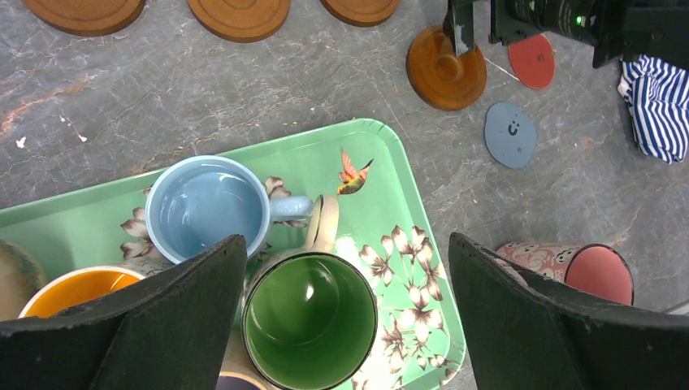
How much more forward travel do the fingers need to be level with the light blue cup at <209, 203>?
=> 13.5 cm
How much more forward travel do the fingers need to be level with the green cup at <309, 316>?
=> 5.1 cm
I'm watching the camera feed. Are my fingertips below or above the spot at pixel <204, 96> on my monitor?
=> below
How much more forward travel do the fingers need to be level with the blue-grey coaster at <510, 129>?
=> 28.1 cm
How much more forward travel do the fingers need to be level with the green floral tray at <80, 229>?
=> 10.0 cm
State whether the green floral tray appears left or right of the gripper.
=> left
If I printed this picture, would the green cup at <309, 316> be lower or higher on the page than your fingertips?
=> lower
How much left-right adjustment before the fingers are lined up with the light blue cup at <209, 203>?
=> 13.6 cm left
